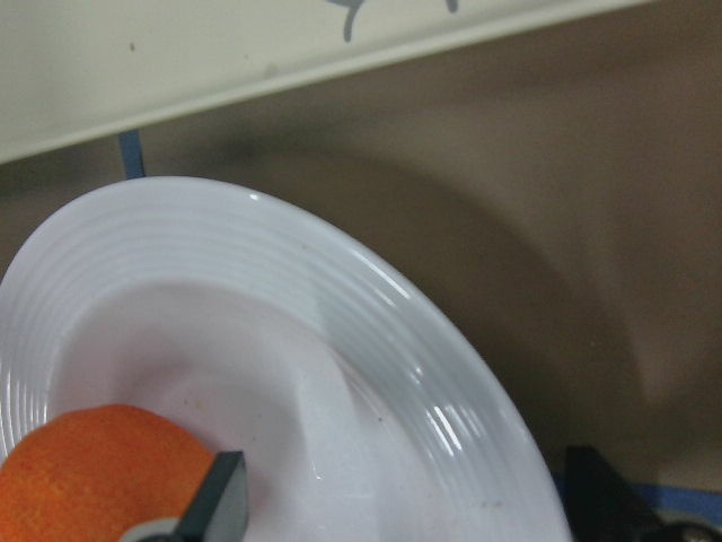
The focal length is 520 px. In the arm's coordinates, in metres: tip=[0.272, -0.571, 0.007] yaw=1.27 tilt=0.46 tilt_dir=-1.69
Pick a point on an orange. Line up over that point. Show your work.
Orange: pixel (102, 471)
Going straight down, the gripper lands at: (403, 463)
Offset right in the image ≈ -0.077 m
Offset up in the image ≈ 0.002 m
Image right, in the arm's axes = (cos(yaw), sin(yaw)) = (cos(1.27), sin(1.27)) = (0.296, 0.955)
Image up, in the arm's axes = (-sin(yaw), cos(yaw)) = (-0.955, 0.296)
Move = offset right × image right + offset up × image up = -0.077 × (0.296, 0.955) + 0.002 × (-0.955, 0.296) = (-0.025, -0.073) m
Goal = tip + move = (0.272, -0.571) + (-0.025, -0.073) = (0.247, -0.644) m
Length of the move = √((-0.025)² + (-0.073)²) = 0.077 m
Lined up already (within 0.02 m)? 0.077 ≥ 0.02, so no
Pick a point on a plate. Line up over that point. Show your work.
Plate: pixel (199, 302)
Going straight down, the gripper lands at: (403, 463)
Offset right in the image ≈ -0.064 m
Offset up in the image ≈ 0.048 m
Image right, in the arm's axes = (cos(yaw), sin(yaw)) = (cos(1.27), sin(1.27)) = (0.296, 0.955)
Image up, in the arm's axes = (-sin(yaw), cos(yaw)) = (-0.955, 0.296)
Move = offset right × image right + offset up × image up = -0.064 × (0.296, 0.955) + 0.048 × (-0.955, 0.296) = (-0.065, -0.047) m
Goal = tip + move = (0.272, -0.571) + (-0.065, -0.047) = (0.207, -0.618) m
Length of the move = √((-0.065)² + (-0.047)²) = 0.080 m
Lined up already (within 0.02 m)? 0.080 ≥ 0.02, so no
